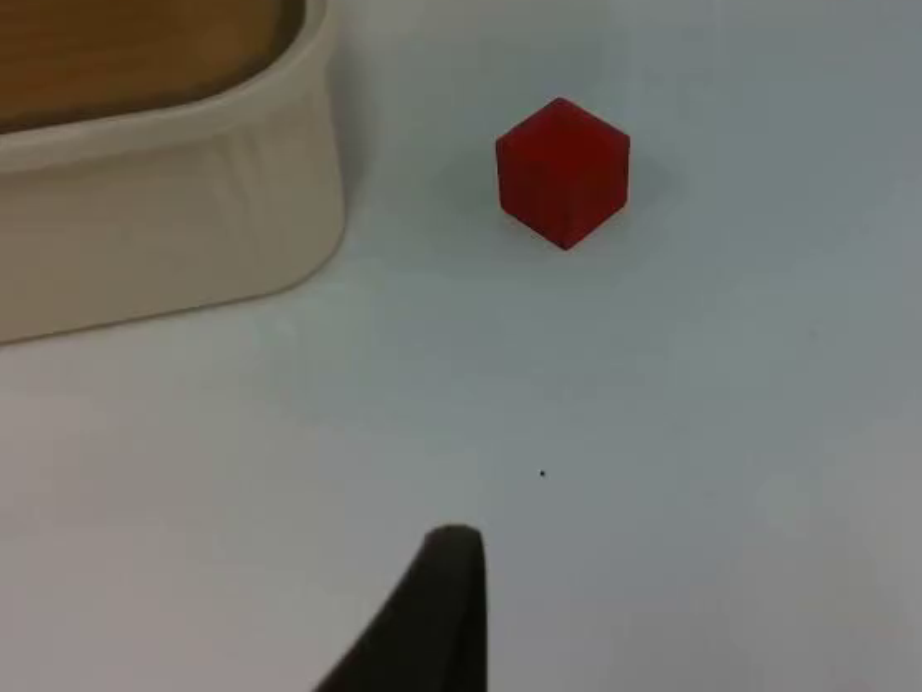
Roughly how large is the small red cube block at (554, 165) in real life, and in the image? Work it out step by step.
Physical span ≈ 7.3 cm
Opposite edges: (506, 133), (620, 209)
Apparent span = √((620 - 506)² + (209 - 133)²) = 137 px
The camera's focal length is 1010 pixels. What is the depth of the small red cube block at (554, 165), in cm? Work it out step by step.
Depth = focal length × physical span / apparent span = 1010 × 7.3 / 137 = 53.8 cm
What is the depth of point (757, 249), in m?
0.524
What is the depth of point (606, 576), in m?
0.409
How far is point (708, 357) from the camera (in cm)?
48.0
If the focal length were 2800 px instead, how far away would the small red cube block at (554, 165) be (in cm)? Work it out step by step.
Depth = focal length × physical span / apparent span = 2800 × 7.3 / 137 = 149.2 cm
